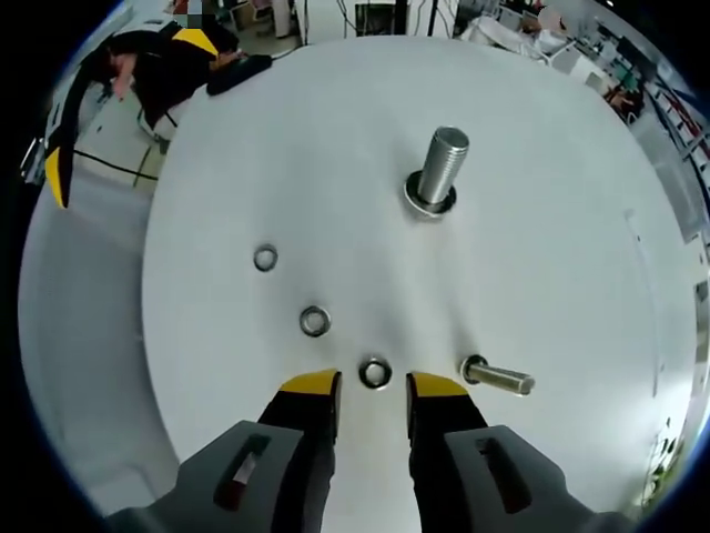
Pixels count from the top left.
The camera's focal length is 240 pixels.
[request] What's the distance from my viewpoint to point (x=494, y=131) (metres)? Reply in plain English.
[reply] Somewhere near 0.184m.
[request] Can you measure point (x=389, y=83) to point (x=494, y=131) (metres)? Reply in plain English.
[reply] Approximately 0.128m.
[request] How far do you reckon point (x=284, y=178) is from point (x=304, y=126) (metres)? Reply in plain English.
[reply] My estimate is 0.066m.
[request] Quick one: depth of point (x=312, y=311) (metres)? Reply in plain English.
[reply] Close to 0.141m.
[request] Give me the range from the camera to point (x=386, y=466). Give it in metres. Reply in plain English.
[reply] Looks like 0.112m.
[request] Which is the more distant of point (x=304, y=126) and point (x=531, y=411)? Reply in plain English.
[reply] Point (x=304, y=126) is the farther one.
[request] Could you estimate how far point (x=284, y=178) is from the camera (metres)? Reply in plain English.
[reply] 0.170m, roughly.
